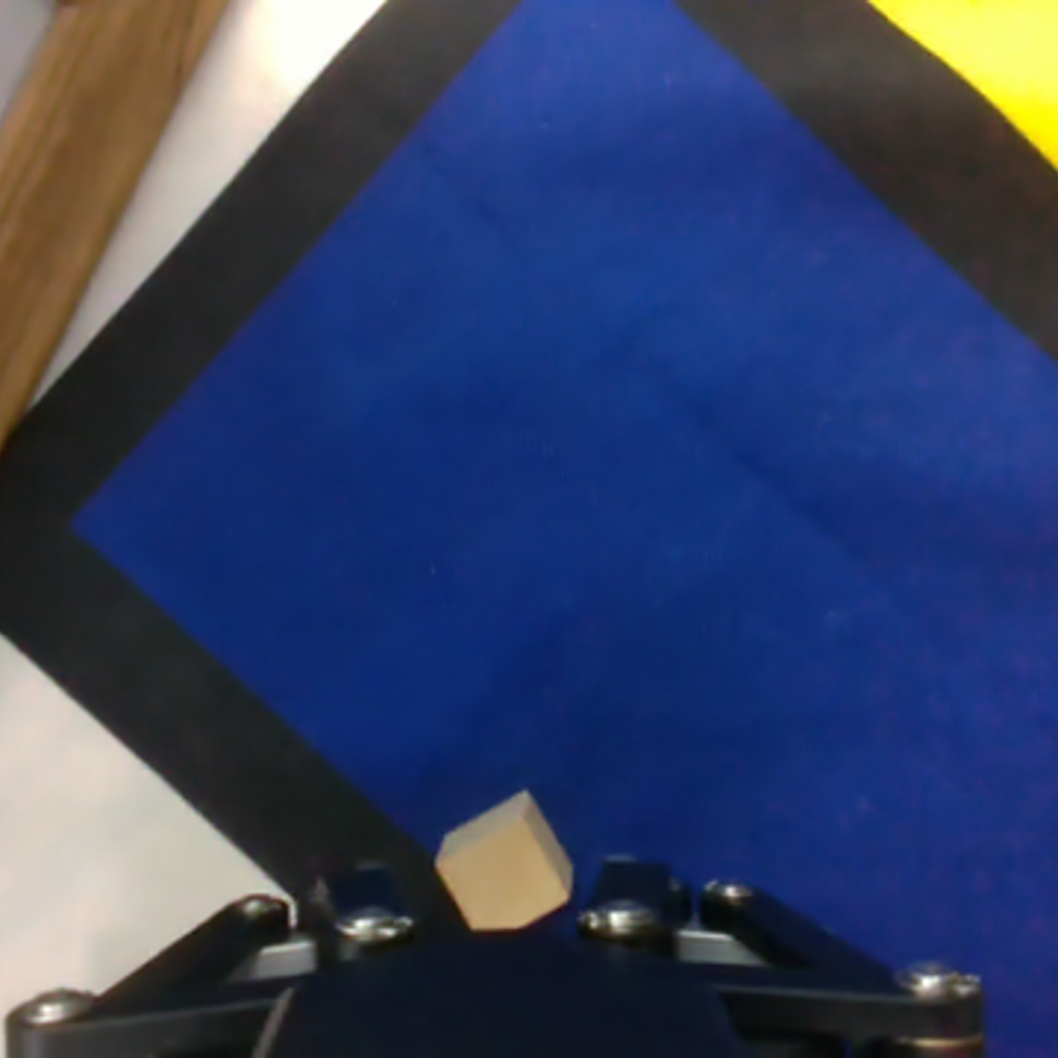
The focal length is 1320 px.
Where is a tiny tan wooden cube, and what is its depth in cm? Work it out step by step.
Pixel: (501, 853)
Opposite edges: (453, 898), (555, 840)
Apparent size = sqrt((555 - 453)^2 + (898 - 840)^2) = 117 px
Real size: about 2.3 cm
Depth = focal length * real size / apparent size = 1320 * 2.3 / 117 = 25.9 cm
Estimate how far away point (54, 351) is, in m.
0.27
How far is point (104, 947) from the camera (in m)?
0.28
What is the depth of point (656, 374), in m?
0.27
